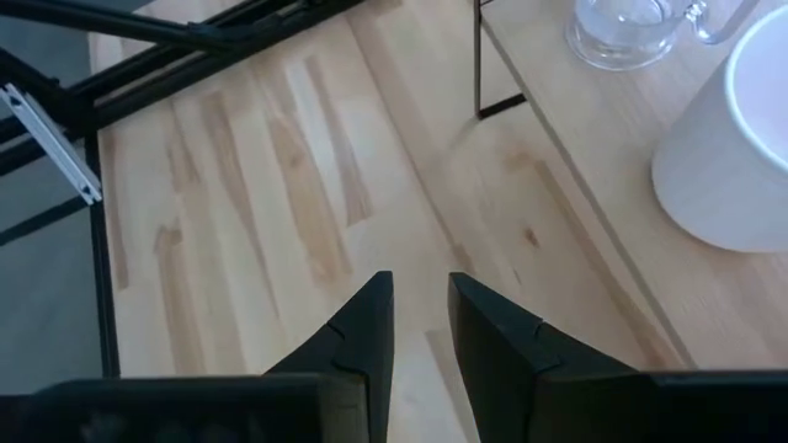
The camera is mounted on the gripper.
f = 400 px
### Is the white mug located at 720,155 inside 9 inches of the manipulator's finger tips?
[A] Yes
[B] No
[A]

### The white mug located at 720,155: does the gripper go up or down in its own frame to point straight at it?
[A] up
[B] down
[A]

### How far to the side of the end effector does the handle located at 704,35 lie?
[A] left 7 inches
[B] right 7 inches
[B]

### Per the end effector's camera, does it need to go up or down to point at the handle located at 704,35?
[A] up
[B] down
[A]

